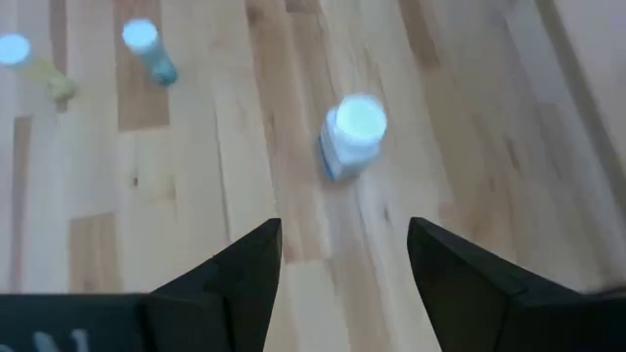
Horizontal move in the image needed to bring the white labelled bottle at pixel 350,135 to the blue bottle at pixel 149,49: left.
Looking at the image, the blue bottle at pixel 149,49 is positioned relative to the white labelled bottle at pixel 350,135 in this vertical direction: up.
